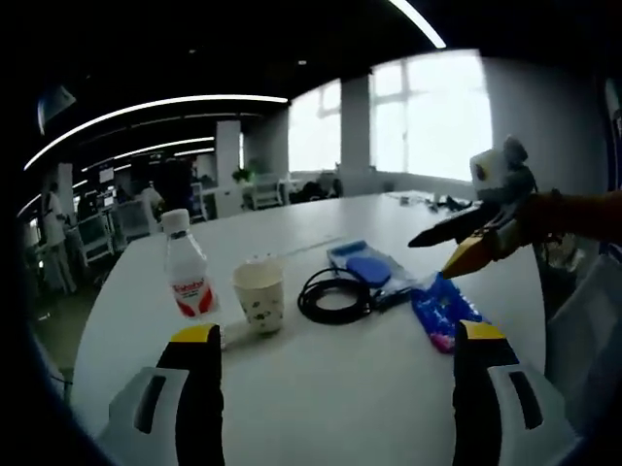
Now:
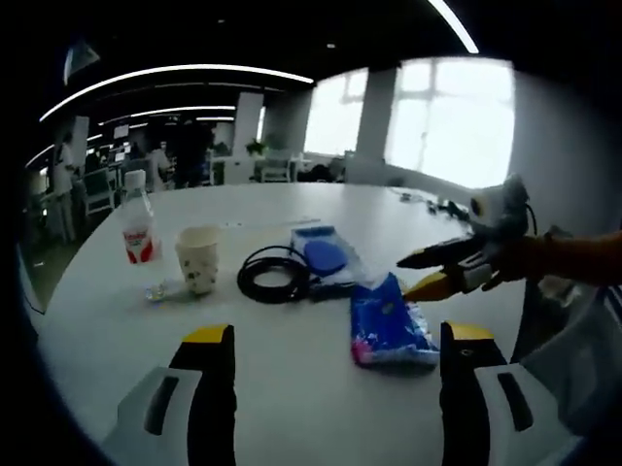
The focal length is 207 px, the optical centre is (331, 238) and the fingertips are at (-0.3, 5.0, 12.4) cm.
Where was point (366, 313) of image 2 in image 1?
[430, 310]
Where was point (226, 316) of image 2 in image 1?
[305, 347]
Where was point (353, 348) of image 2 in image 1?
[433, 341]
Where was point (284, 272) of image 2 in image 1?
[341, 292]
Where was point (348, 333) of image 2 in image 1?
[423, 331]
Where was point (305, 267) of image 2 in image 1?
[360, 283]
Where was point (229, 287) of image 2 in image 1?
[295, 319]
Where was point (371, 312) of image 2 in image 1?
[435, 309]
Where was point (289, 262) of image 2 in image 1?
[341, 282]
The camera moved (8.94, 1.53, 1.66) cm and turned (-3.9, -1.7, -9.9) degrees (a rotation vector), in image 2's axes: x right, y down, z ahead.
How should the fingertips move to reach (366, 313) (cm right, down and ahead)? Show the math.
In image 1: (430, 310)
Lens distortion: too large to triangulate
Depth ≈ 25.8 cm
Right of the camera ≈ 4.6 cm
Down from the camera ≈ 9.8 cm
From the fingertips = (right, down, depth) - fingertips = (4.6, 9.8, 25.8) - (-0.3, 5.0, 12.4) = (4.9, 4.8, 13.4) cm
Would the fingertips close on that exact spot? no
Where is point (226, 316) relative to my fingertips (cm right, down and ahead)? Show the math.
In image 1: (305, 347)
Lens distortion: too large to triangulate
Depth ≈ 22.2 cm
Right of the camera ≈ -13.2 cm
Down from the camera ≈ 9.8 cm
From the fingertips = (right, down, depth) - fingertips = (-13.2, 9.8, 22.2) - (-0.3, 5.0, 12.4) = (-12.9, 4.8, 9.8) cm
Would the fingertips close on that exact spot? no
